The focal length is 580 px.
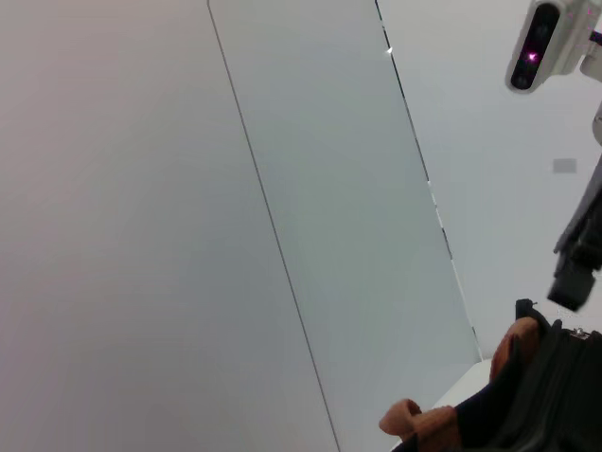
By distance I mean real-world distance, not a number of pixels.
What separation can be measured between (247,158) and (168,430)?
28.2 cm

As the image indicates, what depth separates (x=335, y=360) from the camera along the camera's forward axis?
0.645 meters

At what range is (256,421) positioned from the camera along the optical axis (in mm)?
533

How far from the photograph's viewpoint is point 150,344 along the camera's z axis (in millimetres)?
464

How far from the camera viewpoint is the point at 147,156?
50.6 centimetres

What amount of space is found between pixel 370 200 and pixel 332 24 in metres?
0.257

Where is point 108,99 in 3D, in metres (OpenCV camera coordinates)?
(-0.163, -0.106, 0.489)

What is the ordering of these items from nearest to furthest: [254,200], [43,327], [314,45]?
[43,327]
[254,200]
[314,45]

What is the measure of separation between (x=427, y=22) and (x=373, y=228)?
1.172 feet

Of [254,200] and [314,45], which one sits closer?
[254,200]

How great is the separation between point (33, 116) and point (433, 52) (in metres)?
0.651

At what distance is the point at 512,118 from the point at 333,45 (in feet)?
0.934

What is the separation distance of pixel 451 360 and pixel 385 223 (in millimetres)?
236

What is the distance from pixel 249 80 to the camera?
0.644 meters

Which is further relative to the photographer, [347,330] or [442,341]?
[442,341]

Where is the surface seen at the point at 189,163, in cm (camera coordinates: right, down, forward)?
(-10.5, -5.9, 54.3)

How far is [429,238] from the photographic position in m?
0.899

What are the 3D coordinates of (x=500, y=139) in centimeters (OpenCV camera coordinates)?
(29.7, -12.9, 87.2)

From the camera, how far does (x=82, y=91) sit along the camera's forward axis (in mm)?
472

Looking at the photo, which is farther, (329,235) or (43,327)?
(329,235)

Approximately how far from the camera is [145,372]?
45.5cm

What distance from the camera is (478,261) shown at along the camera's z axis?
3.019 feet

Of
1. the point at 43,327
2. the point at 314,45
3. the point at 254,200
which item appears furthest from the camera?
the point at 314,45
